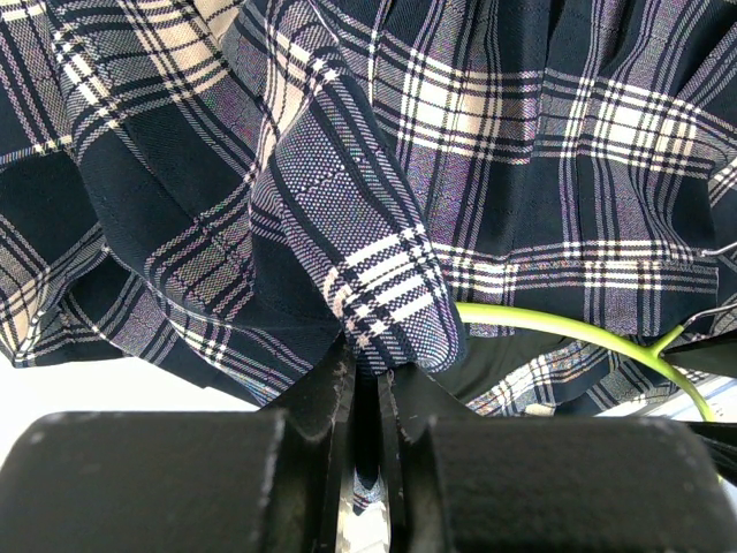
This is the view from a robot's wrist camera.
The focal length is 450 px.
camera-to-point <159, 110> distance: 0.169 m
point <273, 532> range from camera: 0.035 m
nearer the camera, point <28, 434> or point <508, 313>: Point <28, 434>
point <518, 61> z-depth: 0.193 m
